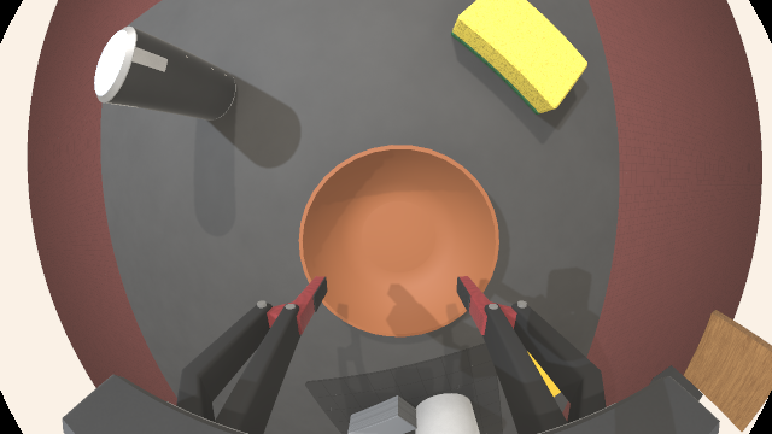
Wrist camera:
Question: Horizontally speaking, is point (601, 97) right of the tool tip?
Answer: Yes.

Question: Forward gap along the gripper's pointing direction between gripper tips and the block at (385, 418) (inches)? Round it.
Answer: Looks like 2 in.

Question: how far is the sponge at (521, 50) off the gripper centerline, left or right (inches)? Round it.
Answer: Around 4 in to the right.

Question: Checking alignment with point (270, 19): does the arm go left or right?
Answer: My answer: left.

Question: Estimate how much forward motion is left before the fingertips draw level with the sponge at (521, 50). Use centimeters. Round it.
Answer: About 4 cm along the axis.

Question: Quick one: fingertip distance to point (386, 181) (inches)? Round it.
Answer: 3 in from the fingertips.

